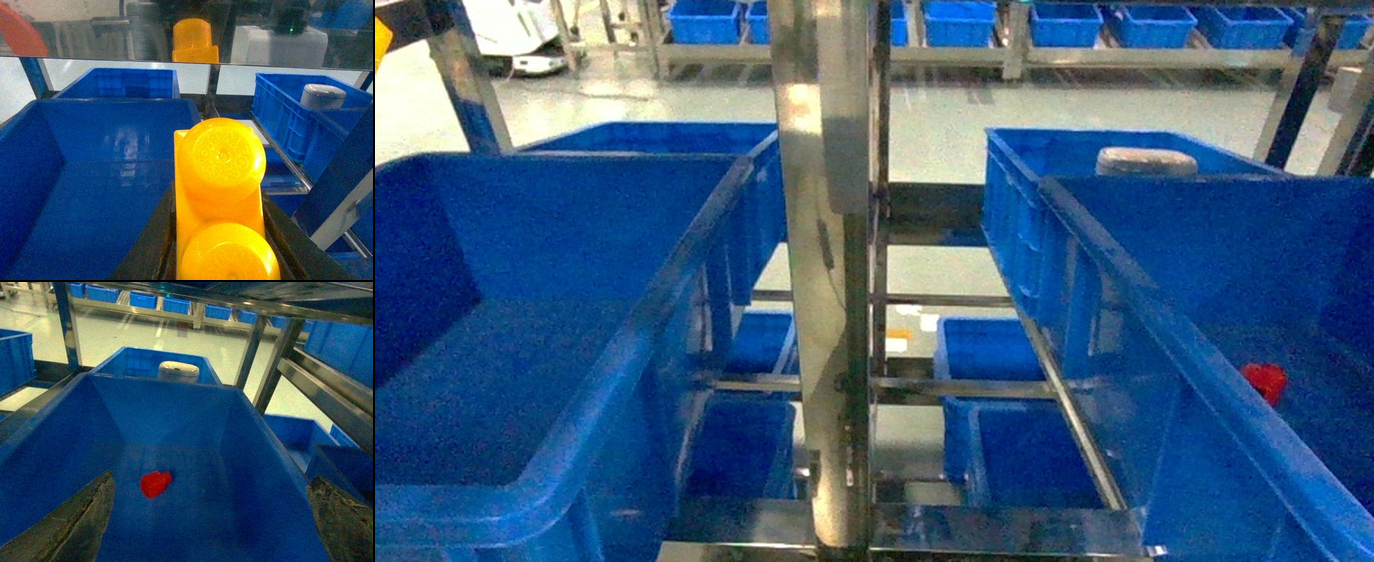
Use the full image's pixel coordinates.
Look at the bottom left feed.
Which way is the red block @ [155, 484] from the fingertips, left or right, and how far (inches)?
left 3.1 inches

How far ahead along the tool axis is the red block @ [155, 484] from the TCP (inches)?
9.7 inches

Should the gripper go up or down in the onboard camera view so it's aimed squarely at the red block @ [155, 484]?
down

